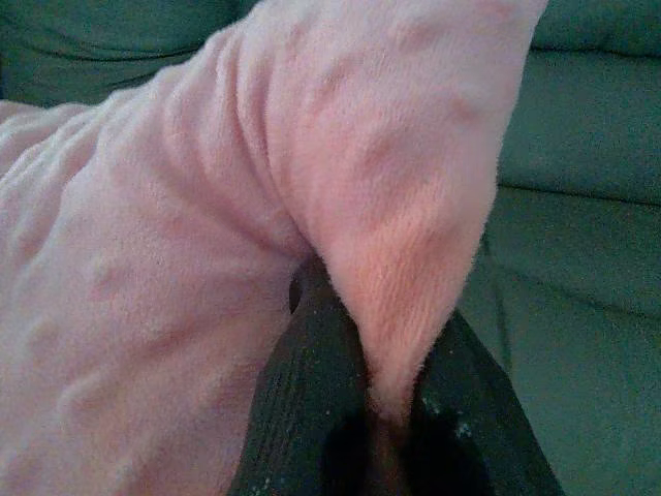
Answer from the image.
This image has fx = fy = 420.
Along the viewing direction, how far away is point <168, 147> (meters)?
Approx. 0.104 m.
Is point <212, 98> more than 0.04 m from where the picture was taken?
Yes.
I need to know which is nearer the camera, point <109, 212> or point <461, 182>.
Point <461, 182>.
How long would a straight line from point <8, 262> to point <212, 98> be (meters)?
Approx. 0.072 m.
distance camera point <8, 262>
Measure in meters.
Approx. 0.113 m.
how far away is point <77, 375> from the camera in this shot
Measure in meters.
Approx. 0.088 m.
